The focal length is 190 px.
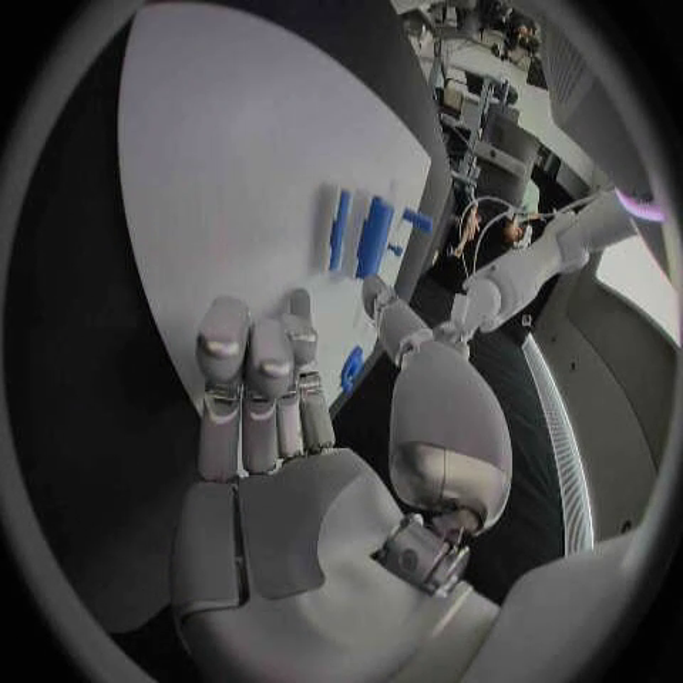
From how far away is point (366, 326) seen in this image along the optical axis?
356mm

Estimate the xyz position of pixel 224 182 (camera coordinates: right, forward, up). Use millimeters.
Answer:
(-51, 68, 58)

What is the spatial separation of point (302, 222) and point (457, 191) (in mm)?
1707

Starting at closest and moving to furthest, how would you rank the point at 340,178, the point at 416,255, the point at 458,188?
the point at 340,178 < the point at 416,255 < the point at 458,188

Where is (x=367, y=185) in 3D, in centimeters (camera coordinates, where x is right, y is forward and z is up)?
(2.9, 15.7, 11.6)

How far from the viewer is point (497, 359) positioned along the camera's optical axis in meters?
1.66

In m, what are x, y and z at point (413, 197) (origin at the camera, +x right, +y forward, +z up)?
(0.127, 0.270, 0.190)

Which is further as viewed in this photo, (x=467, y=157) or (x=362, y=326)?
(x=467, y=157)

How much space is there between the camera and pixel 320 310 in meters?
0.19

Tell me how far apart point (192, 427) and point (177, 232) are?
0.11 m

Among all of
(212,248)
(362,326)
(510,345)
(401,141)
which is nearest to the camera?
(212,248)

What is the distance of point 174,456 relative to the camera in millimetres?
105

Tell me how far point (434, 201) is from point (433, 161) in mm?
150

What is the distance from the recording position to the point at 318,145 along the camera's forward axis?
9.7 cm

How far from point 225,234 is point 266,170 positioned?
0.112 feet

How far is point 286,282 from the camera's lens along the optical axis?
13.4cm

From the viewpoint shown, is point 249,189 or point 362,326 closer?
point 249,189

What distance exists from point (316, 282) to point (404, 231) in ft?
0.73

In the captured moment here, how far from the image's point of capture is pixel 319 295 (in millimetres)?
175

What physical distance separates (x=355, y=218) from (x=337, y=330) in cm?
11.7

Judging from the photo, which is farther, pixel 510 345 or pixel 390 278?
pixel 510 345

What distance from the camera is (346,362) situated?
34.4cm

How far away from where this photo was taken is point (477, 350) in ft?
5.64
